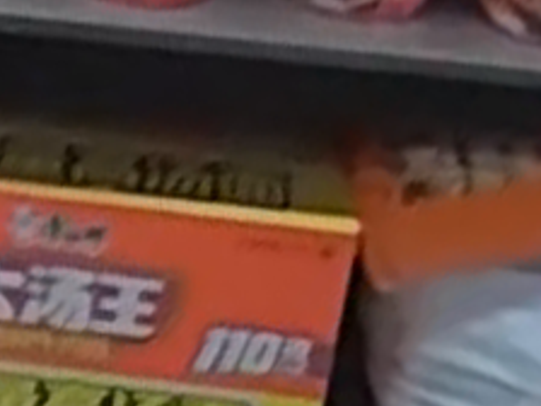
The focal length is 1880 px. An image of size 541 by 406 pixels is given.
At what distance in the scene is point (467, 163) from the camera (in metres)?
1.397

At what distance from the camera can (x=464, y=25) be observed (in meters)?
1.318

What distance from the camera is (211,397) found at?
144.2 cm

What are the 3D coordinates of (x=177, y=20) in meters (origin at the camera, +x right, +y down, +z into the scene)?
(-0.063, -0.125, 1.289)

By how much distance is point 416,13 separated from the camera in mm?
1318

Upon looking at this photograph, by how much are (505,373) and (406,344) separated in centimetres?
7.8

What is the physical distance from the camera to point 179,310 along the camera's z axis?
4.682 feet

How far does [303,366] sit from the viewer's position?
1.412 meters

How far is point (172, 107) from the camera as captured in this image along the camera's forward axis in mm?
1355

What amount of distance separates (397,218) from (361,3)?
0.198 meters

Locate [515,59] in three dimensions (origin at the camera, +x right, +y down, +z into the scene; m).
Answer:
(0.167, -0.099, 1.324)

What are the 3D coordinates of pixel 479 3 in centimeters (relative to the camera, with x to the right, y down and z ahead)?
(14.1, -13.6, 131.2)

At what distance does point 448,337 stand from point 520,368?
0.062 m

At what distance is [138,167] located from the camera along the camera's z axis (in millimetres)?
1380

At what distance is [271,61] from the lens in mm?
1338
